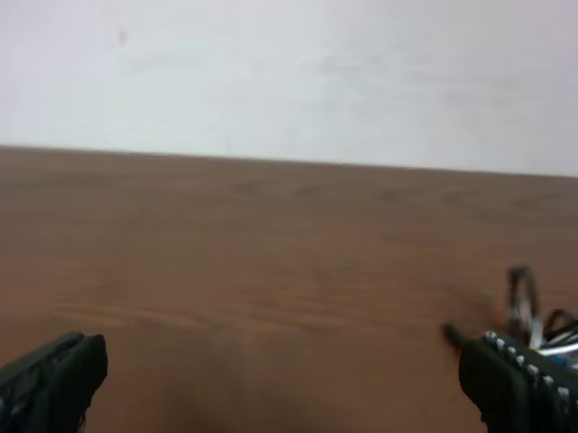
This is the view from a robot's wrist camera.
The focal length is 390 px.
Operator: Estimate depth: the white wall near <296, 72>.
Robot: Roughly 55.9 cm from the viewpoint.
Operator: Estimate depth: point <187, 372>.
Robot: Roughly 28.0 cm from the viewpoint.
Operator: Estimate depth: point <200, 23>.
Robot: Roughly 52.7 cm from the viewpoint.
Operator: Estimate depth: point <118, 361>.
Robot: Roughly 28.3 cm from the viewpoint.
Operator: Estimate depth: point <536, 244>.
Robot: Roughly 46.3 cm from the viewpoint.
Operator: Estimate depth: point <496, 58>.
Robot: Roughly 55.5 cm from the viewpoint.
